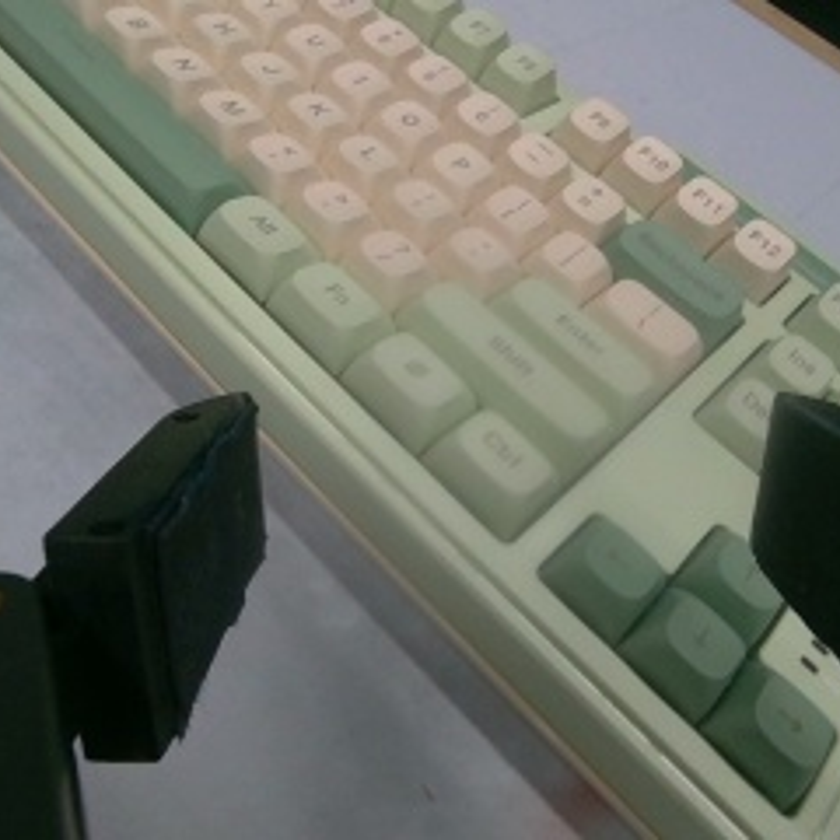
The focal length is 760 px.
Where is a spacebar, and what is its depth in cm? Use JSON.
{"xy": [148, 141], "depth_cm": 16.7}
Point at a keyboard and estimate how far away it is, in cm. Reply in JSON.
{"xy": [509, 309], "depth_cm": 16.8}
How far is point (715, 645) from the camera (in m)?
0.131
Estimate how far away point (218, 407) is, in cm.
9.4
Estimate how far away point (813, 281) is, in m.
0.208
